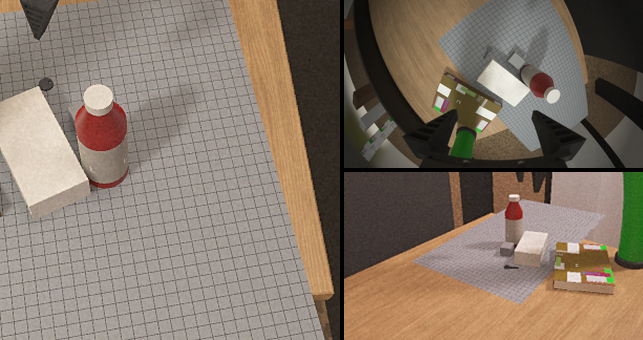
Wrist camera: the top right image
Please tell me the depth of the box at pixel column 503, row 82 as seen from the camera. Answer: ~30 centimetres
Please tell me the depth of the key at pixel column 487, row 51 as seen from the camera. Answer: ~31 centimetres
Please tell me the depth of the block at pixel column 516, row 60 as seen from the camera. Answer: ~29 centimetres
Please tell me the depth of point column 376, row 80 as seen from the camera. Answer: ~25 centimetres
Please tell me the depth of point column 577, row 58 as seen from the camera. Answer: ~31 centimetres
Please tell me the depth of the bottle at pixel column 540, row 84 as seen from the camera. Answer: ~21 centimetres
